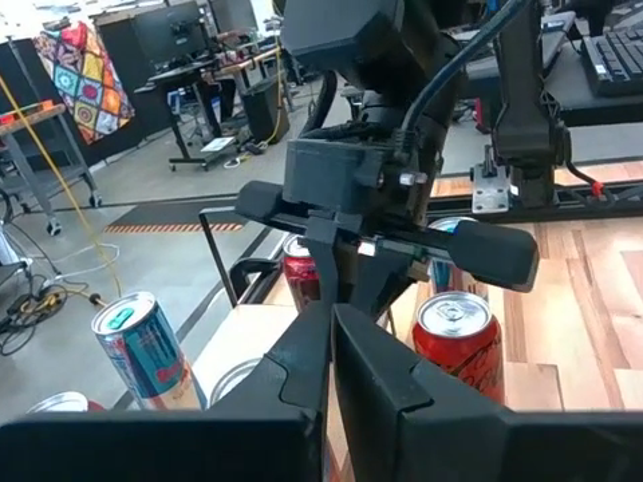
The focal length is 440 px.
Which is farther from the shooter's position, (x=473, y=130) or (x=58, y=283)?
(x=473, y=130)

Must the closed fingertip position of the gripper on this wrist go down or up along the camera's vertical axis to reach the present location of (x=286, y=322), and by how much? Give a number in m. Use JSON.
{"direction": "down", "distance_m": 0.073}

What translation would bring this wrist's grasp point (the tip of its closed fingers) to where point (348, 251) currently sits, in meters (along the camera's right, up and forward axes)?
(0.014, 0.014, 0.162)

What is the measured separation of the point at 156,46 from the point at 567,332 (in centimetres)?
414.4

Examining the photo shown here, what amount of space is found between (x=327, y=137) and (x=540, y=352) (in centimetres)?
33.6

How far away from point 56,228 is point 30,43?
221.9cm

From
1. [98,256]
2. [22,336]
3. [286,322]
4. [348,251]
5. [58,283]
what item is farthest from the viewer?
[98,256]

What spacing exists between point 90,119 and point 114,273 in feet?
10.732

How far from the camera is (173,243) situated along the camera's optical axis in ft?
9.634

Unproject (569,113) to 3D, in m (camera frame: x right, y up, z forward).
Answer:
(0.467, 0.241, 0.849)

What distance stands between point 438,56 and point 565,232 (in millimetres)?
461

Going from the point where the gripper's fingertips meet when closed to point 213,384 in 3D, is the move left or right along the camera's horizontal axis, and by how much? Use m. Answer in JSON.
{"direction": "left", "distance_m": 0.112}

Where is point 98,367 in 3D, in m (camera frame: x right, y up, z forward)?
(-1.037, -0.588, 1.930)

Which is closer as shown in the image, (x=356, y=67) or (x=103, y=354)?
(x=356, y=67)

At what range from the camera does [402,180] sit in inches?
8.66

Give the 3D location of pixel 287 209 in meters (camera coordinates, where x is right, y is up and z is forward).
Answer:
(-0.023, 0.021, 0.290)

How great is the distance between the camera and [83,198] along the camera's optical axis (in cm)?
417.4

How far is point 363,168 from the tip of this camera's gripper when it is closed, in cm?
10.8

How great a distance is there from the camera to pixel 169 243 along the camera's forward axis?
9.670 ft

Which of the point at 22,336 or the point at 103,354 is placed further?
the point at 22,336

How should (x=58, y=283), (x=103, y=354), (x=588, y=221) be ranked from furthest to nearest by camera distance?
1. (x=58, y=283)
2. (x=103, y=354)
3. (x=588, y=221)

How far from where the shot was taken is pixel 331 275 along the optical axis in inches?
10.57

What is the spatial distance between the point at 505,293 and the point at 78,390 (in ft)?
6.307

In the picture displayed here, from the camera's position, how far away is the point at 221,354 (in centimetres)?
47.5

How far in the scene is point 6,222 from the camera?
291.8 centimetres

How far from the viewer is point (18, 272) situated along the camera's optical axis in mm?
2885

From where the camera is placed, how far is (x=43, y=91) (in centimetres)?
446.3
